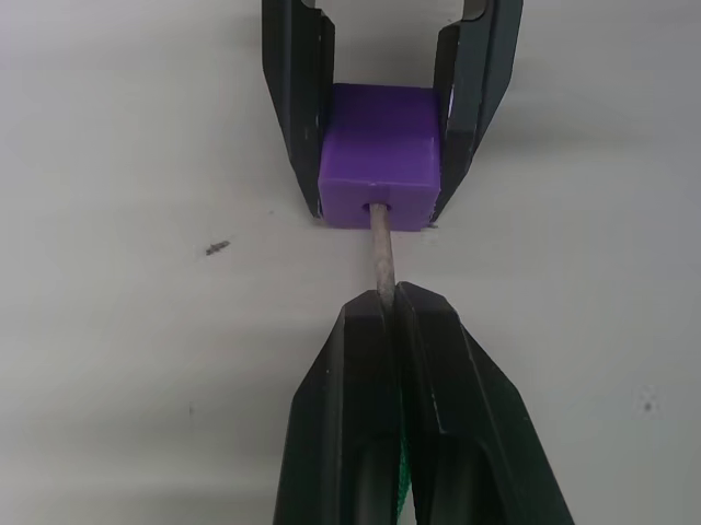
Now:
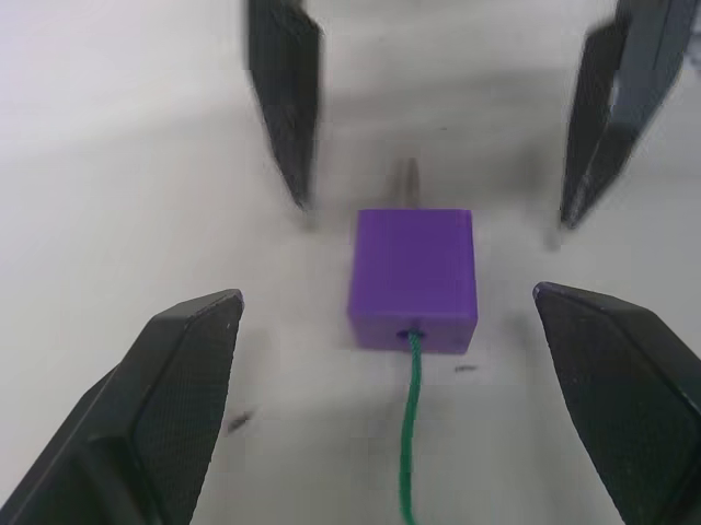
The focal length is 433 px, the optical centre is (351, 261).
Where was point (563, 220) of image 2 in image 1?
moved
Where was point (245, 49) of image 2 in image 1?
out of view
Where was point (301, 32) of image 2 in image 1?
out of view
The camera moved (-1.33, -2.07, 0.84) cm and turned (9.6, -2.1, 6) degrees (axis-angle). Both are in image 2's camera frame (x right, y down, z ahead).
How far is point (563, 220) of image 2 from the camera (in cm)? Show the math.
Match in image 1: it moved, so can't triangulate
Depth by eye ≈ 11.3 cm
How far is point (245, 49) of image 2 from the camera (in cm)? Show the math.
Match in image 1: out of view, so can't triangulate
Depth by eye ≈ 10.8 cm
